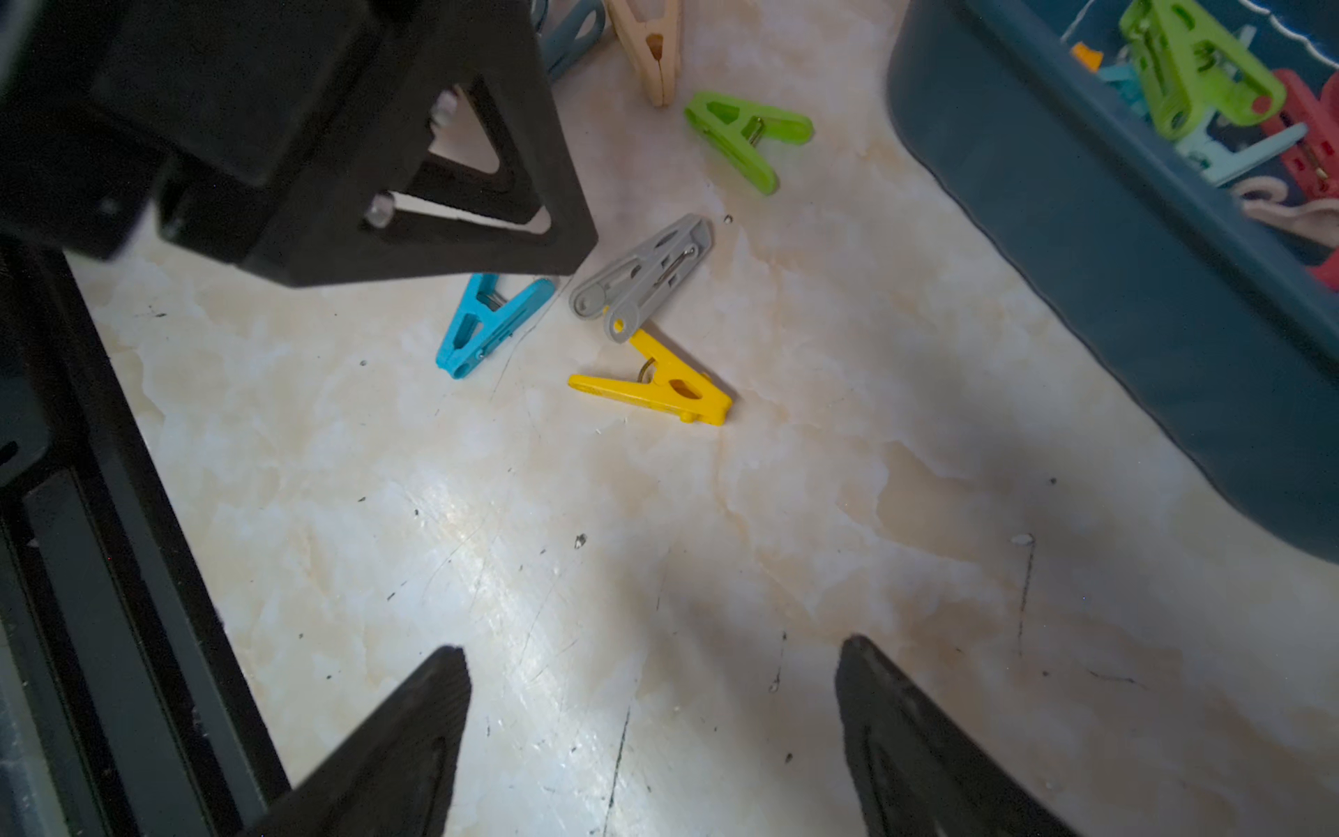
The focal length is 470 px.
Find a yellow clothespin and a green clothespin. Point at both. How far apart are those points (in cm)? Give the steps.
Yellow clothespin: at (681, 390), depth: about 16.5 cm
Green clothespin: at (732, 120), depth: about 18.8 cm
Offset across the image: about 10.4 cm
Depth offset = 18.8 - 16.5 = 2.3 cm
Distance = sqrt(offset across the image^2 + depth offset^2) = sqrt(10.4^2 + 2.3^2) = 10.7 cm
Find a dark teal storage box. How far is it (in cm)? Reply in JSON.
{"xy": [1192, 303], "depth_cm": 12.0}
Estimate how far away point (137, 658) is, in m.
0.164
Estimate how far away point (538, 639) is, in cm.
15.7
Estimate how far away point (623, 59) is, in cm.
20.2
